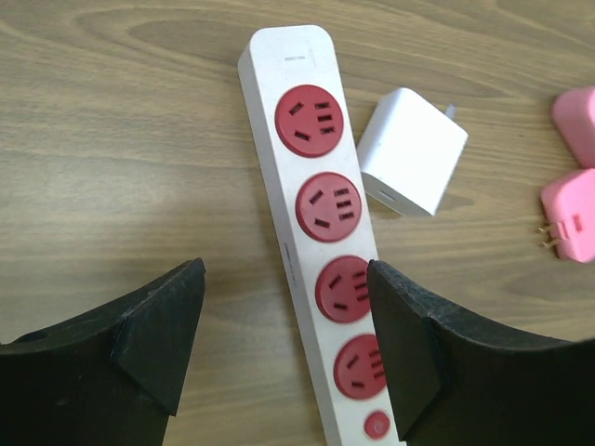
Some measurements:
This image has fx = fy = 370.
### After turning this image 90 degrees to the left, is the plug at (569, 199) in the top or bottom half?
Top.

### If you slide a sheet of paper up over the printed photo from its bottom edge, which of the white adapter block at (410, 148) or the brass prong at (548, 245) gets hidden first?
The brass prong.

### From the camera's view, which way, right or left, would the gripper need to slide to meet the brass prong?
Right.

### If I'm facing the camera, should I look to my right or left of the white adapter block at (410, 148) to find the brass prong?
Left.

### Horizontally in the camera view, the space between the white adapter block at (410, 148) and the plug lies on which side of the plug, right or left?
Left.

